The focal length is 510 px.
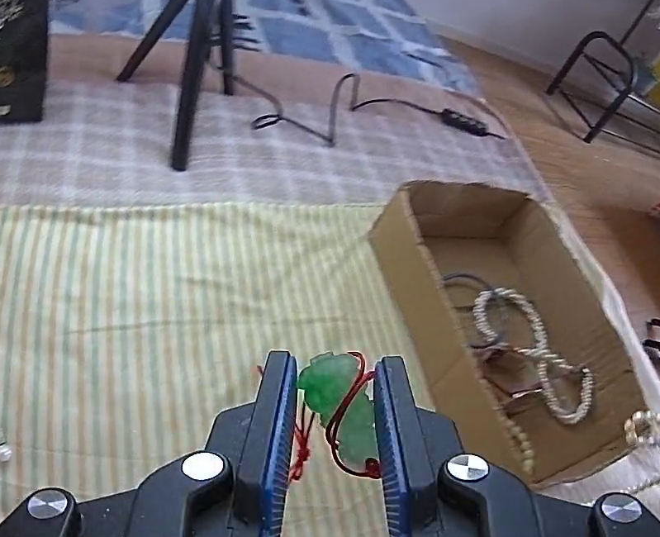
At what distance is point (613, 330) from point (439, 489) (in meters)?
0.398

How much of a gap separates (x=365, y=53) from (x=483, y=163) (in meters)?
0.266

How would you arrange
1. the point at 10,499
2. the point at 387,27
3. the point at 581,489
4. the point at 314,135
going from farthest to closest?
1. the point at 387,27
2. the point at 314,135
3. the point at 581,489
4. the point at 10,499

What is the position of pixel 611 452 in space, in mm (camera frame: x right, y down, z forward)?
(225, 151, 346)

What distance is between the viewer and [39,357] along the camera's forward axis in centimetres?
27.0

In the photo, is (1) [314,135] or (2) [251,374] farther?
(1) [314,135]

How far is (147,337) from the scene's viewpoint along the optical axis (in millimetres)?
309

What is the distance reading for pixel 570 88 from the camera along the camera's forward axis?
205.0 centimetres

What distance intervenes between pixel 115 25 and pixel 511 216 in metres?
0.511

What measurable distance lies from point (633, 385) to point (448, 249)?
212 mm

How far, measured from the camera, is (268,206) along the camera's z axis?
0.413 m

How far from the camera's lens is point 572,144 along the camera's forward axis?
1680 mm

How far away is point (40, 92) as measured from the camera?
1.191 feet

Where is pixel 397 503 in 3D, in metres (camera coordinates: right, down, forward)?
(0.011, 0.038, 0.075)

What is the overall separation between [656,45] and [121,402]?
7.975 feet

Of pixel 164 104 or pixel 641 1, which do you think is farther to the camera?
pixel 641 1

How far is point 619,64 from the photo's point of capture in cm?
180.5

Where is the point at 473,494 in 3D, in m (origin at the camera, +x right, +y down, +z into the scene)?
(0.022, 0.036, 0.072)

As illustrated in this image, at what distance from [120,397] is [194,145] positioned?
24.6 cm

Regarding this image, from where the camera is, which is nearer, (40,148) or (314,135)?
(40,148)

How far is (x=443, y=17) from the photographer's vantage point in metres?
1.796

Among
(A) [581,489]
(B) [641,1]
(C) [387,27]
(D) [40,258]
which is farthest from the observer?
(B) [641,1]

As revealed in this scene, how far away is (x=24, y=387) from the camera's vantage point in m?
0.254
